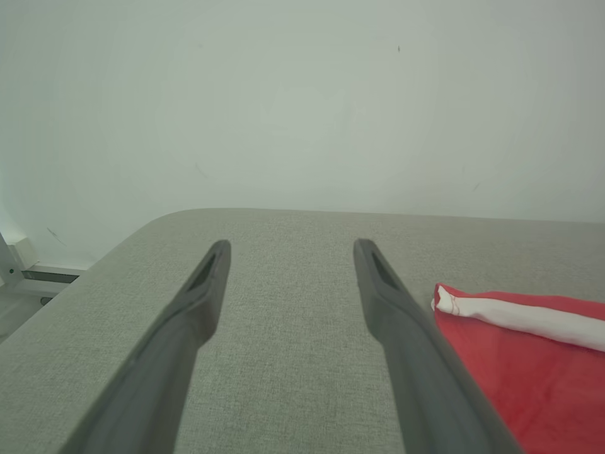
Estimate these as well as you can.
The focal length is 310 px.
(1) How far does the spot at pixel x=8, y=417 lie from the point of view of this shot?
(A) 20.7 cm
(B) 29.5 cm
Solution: A
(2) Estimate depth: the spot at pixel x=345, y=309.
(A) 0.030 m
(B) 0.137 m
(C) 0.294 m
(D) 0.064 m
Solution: C
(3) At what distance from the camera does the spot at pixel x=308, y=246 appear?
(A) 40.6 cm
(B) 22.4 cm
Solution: A
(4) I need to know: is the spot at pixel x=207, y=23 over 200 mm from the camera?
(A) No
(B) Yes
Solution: B
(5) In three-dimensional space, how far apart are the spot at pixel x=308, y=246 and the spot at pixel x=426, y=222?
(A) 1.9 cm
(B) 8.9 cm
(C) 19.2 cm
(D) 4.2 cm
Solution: C
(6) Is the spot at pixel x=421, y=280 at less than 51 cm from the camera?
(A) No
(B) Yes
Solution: B
